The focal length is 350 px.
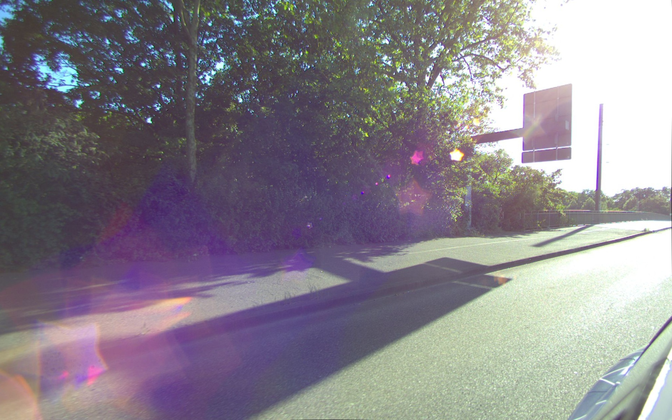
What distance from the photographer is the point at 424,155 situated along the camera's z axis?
1462 cm

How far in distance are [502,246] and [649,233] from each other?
15.8 m

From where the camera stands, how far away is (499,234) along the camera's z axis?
52.9 ft

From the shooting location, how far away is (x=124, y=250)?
24.3 ft

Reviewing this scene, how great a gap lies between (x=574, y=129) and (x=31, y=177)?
17.8m

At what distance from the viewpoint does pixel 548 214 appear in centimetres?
2330

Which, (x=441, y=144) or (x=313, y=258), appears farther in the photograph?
(x=441, y=144)

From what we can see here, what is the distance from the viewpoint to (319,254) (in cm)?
884

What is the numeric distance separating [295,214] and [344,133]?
282 cm

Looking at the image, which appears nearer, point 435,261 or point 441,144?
point 435,261

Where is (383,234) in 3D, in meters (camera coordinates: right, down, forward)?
(1.83, 0.96, 12.22)

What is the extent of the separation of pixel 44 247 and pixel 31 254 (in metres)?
0.29

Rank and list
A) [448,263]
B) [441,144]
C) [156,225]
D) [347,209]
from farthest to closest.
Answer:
[441,144], [347,209], [448,263], [156,225]

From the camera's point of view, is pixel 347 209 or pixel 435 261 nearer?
pixel 435 261

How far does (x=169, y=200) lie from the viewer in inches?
313

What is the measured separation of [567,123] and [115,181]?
52.6 ft

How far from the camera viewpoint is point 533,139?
15298 mm

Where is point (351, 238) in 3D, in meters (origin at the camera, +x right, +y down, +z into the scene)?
(0.65, 1.02, 11.36)

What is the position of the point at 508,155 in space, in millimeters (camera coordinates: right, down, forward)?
(11958, -3241, 23442)

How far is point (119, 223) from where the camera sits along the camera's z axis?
289 inches

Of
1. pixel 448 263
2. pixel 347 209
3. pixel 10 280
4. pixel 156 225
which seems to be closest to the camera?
pixel 10 280

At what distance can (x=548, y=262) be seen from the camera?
31.8 feet

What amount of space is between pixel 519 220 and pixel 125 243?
67.9ft
